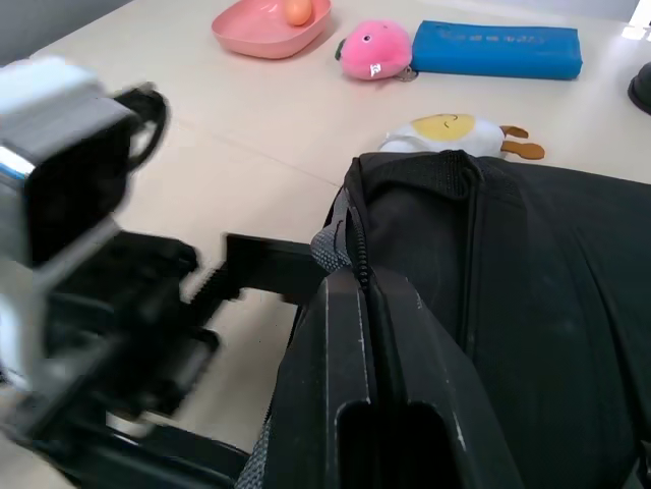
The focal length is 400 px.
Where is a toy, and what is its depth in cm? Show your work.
Pixel: (376, 51)
Edges: (338, 49), (410, 49)
Span in the image = 410 - 338 = 72 px
Real span ≈ 8.2 cm
Depth = focal length · real span / span in the image = 400 · 8.2 / 72 = 45.6 cm
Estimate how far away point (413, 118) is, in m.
0.41
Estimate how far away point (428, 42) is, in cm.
45.8
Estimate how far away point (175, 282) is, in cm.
13.9
